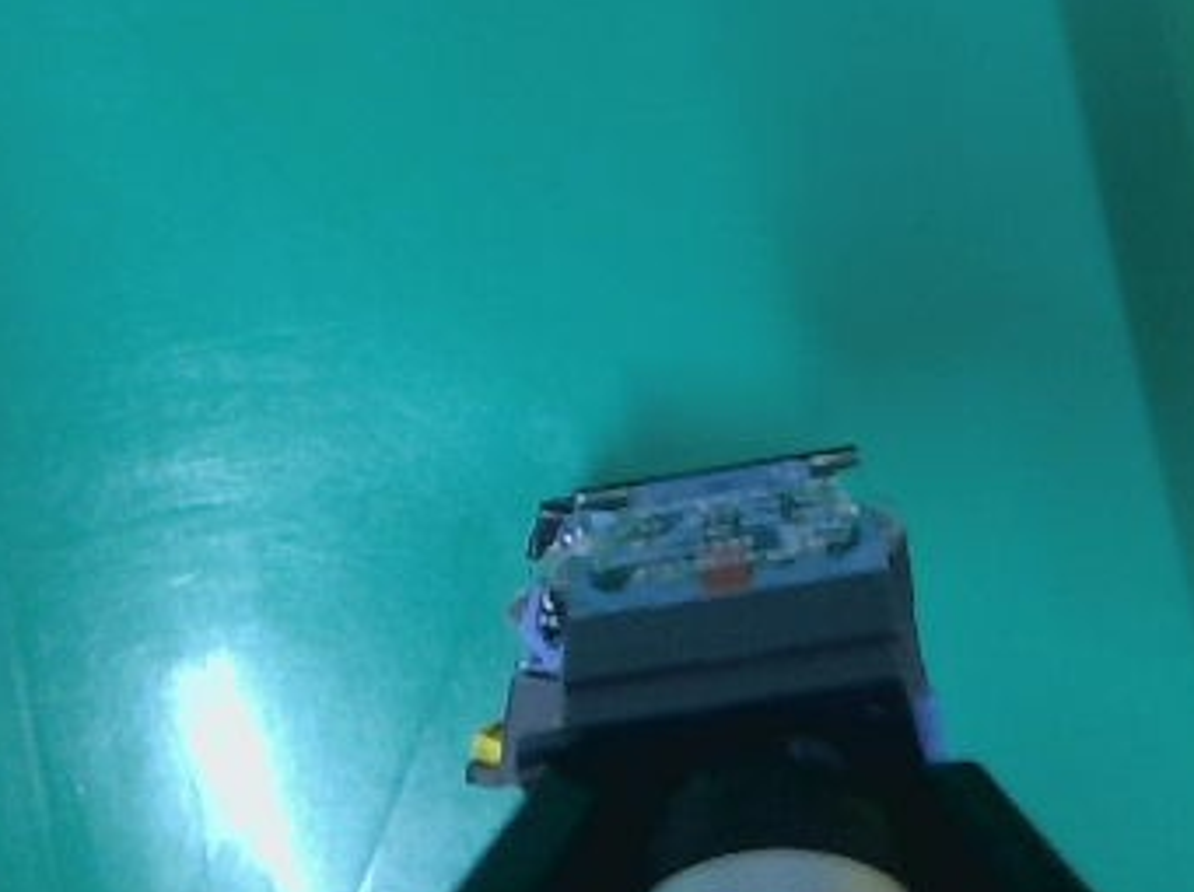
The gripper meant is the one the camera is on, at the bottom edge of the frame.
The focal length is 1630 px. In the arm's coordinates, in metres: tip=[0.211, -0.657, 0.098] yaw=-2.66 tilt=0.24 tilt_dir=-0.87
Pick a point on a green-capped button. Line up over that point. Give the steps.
Green-capped button: at (719, 603)
Spot straight below the gripper: (747, 709)
Offset right in the picture: about -0.003 m
Offset up in the picture: about 0.025 m
Picture right, in the arm's axes = (cos(yaw), sin(yaw)) = (cos(-2.66), sin(-2.66)) = (-0.886, -0.463)
Picture up, in the arm's axes = (-sin(yaw), cos(yaw)) = (0.463, -0.886)
Move = offset right * picture right + offset up * picture up = -0.003 * (-0.886, -0.463) + 0.025 * (0.463, -0.886) = (0.014, -0.021) m
Goal = tip + move = (0.211, -0.657) + (0.014, -0.021) = (0.225, -0.678) m
Length of the move = sqrt(0.014^2 + (-0.021)^2) = 0.025 m
Lined up before moving (within 0.02 m)? 0.025 >= 0.02, so no
